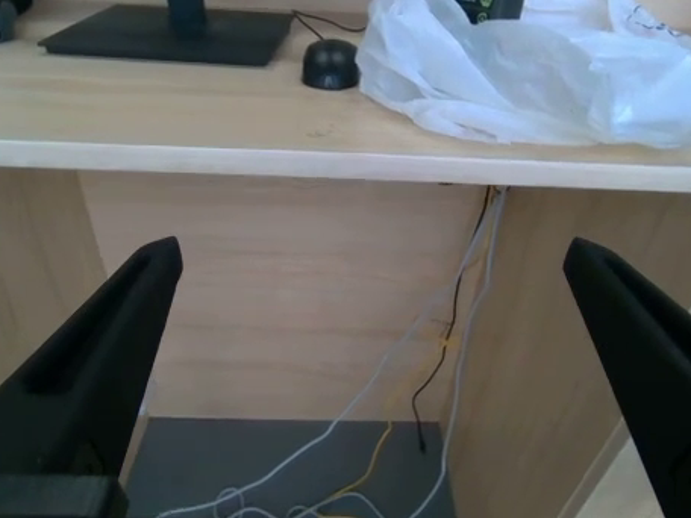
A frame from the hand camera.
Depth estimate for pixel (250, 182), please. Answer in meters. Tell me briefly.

Looking through the camera, pixel (250, 182) is about 0.832 m away.

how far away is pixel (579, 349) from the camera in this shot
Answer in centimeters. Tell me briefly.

The camera sees pixel (579, 349) at a depth of 59.7 cm.

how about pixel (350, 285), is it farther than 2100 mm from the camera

no

